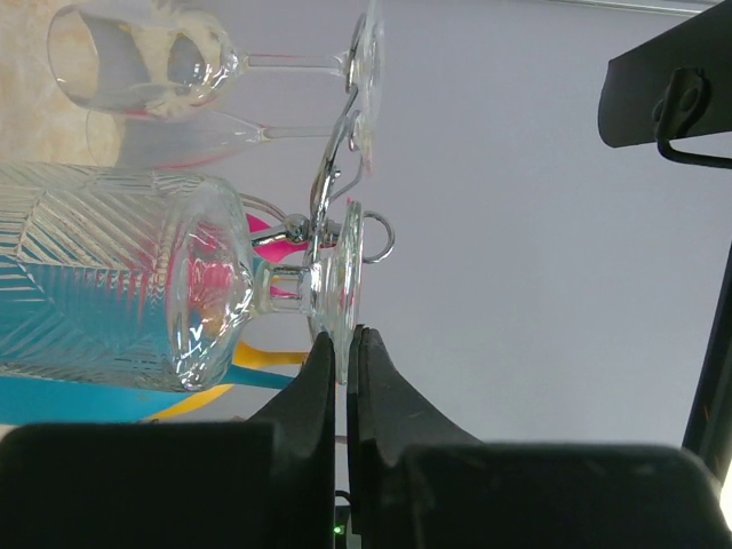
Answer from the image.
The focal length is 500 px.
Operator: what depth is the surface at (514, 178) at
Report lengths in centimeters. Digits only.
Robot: 78.3
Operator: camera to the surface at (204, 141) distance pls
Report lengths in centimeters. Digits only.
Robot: 78.9
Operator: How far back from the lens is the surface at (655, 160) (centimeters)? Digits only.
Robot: 77.0
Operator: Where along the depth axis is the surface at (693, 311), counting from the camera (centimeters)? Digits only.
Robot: 81.7
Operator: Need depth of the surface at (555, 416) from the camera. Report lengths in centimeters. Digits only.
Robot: 86.0
